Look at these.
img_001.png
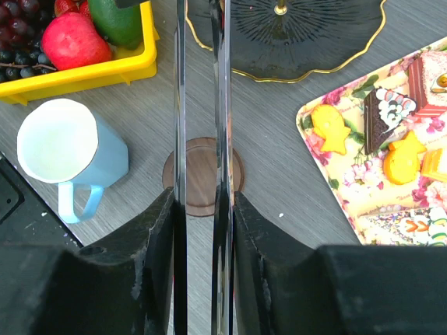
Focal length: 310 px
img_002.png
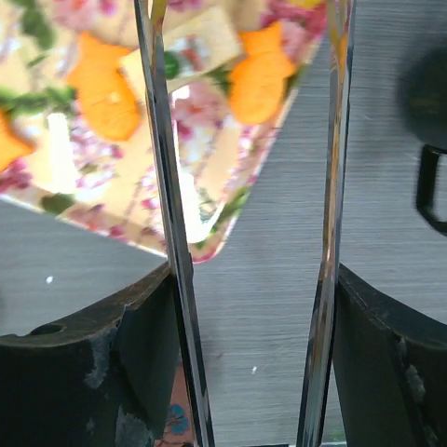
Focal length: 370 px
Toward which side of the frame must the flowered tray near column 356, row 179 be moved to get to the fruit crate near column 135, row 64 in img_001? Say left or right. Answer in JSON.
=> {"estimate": "left"}
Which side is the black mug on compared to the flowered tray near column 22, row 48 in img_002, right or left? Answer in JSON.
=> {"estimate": "right"}
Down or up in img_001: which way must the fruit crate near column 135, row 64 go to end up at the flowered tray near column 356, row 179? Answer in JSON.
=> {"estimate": "down"}
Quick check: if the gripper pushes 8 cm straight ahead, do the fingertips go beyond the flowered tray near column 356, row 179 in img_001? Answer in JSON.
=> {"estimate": false}
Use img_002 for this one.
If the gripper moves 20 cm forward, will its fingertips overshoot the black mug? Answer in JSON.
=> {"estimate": true}
